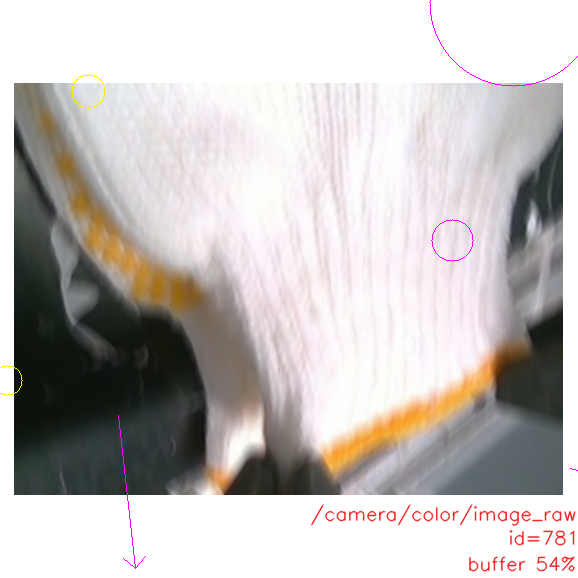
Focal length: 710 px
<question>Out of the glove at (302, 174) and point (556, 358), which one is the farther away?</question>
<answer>point (556, 358)</answer>
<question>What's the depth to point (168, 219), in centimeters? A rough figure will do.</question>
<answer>11 cm</answer>
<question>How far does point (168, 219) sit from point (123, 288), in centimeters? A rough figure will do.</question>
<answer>2 cm</answer>
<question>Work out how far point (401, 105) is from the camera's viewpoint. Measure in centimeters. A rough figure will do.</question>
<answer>13 cm</answer>
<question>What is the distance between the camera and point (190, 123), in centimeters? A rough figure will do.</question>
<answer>11 cm</answer>
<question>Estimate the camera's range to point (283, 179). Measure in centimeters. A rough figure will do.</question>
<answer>12 cm</answer>
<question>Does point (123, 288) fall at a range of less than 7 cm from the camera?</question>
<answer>no</answer>
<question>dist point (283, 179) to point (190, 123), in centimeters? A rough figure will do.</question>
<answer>2 cm</answer>
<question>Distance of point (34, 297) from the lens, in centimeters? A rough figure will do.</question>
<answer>12 cm</answer>
